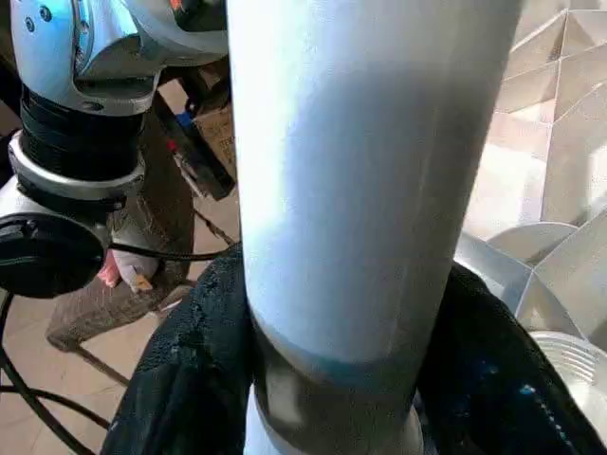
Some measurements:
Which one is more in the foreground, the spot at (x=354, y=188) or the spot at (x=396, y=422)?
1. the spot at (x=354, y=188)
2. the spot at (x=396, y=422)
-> 1
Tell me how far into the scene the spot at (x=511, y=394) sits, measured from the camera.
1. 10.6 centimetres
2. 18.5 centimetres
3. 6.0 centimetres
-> 3
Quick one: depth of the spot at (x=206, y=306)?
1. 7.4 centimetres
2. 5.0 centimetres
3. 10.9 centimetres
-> 1
